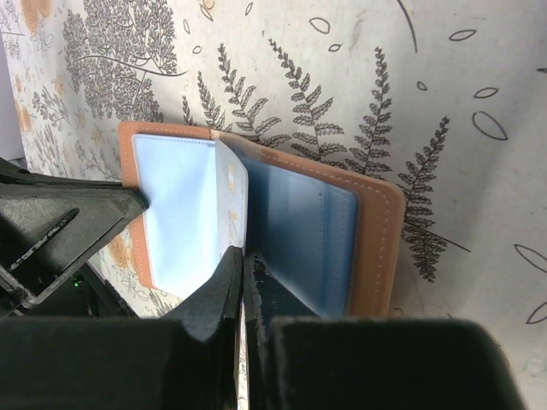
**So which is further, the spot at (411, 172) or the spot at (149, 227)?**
spot at (149, 227)

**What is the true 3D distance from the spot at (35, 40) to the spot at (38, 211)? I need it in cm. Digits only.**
21.0

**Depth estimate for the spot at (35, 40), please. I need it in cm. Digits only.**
31.2

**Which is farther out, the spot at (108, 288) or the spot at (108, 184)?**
spot at (108, 288)

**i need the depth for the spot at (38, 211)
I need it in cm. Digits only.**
19.0

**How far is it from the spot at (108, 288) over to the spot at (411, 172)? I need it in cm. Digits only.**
31.7

